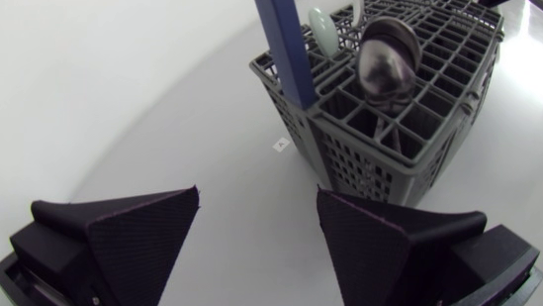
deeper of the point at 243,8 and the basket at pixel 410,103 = point at 243,8
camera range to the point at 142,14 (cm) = 37.2
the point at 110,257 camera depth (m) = 0.042
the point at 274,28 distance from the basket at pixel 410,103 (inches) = 3.0
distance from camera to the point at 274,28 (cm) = 8.7
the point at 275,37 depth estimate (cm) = 9.2
